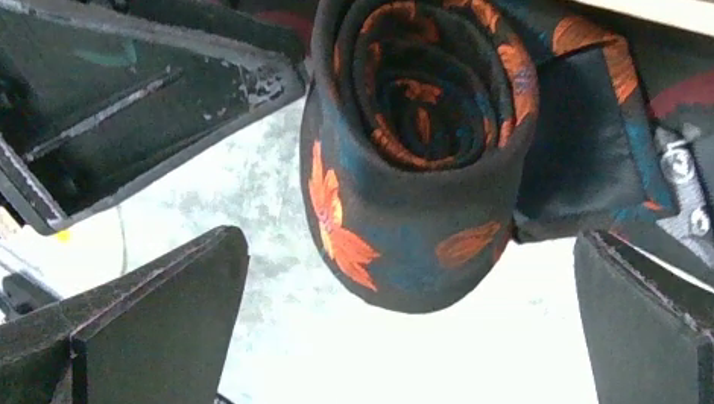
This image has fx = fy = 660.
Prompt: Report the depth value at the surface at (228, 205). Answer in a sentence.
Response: Along the camera's viewing axis, the surface at (228, 205) is 34.4 cm out.

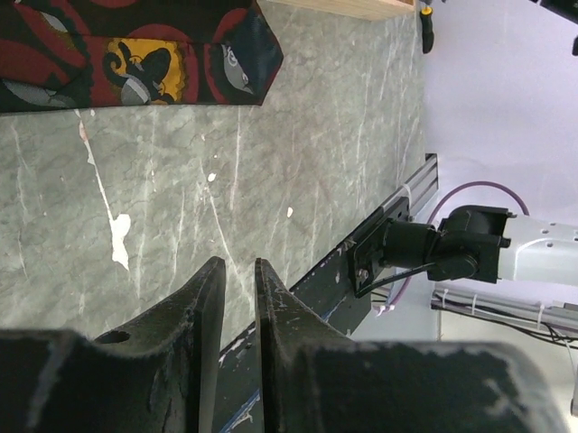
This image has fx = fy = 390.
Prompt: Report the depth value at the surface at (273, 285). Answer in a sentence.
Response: Along the camera's viewing axis, the surface at (273, 285) is 11.0 cm out.

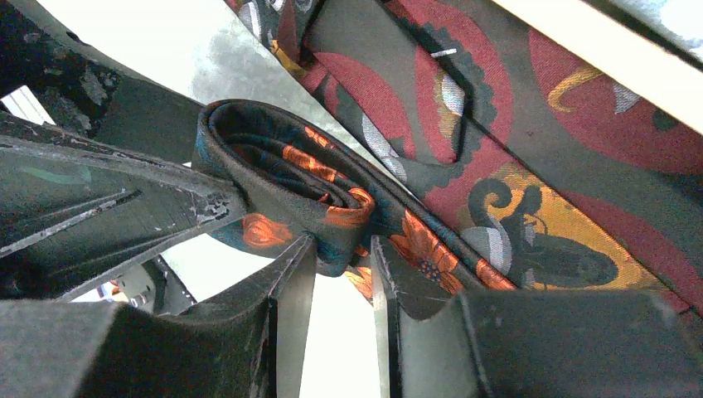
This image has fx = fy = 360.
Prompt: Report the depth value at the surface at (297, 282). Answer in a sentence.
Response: Along the camera's viewing axis, the surface at (297, 282) is 10.4 cm out.

